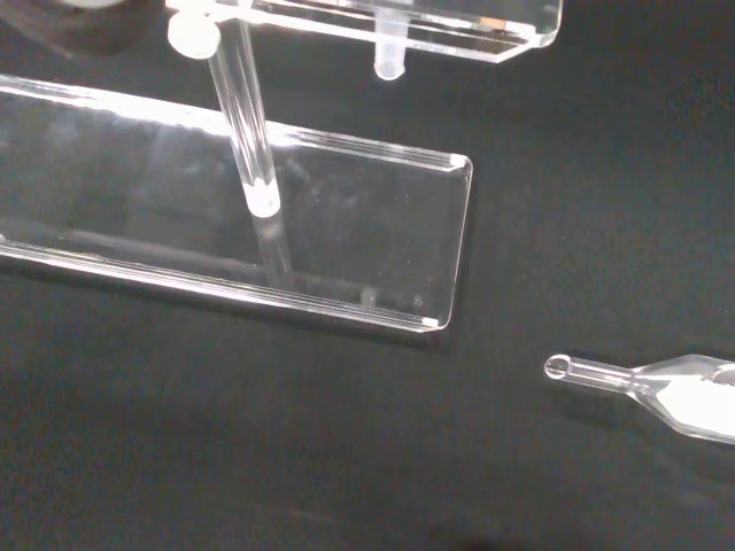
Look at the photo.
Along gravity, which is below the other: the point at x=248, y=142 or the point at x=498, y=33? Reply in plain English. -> The point at x=248, y=142 is lower.
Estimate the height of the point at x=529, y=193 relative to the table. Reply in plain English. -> Its height is 0.0 centimeters.
